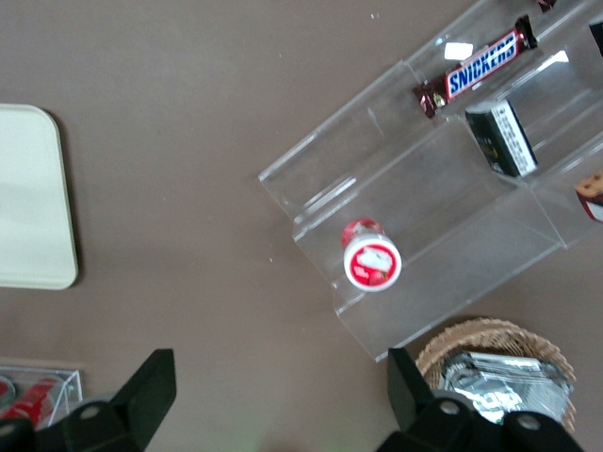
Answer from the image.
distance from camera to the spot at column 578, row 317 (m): 0.543
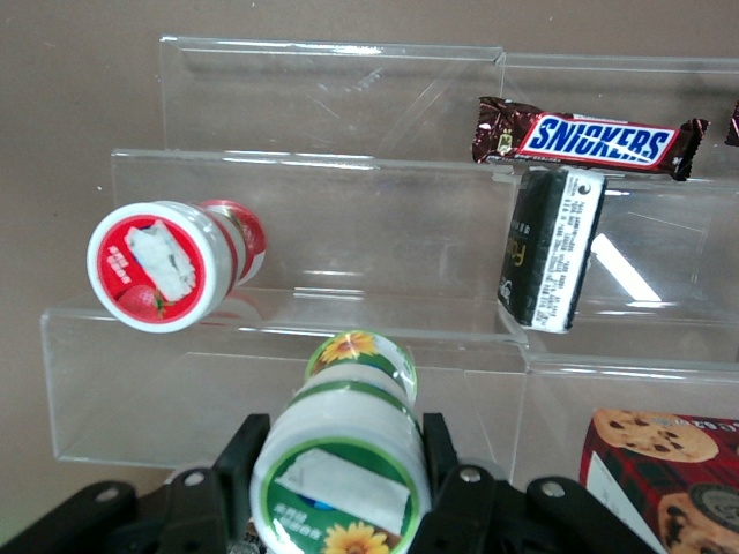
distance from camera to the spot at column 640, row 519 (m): 0.158
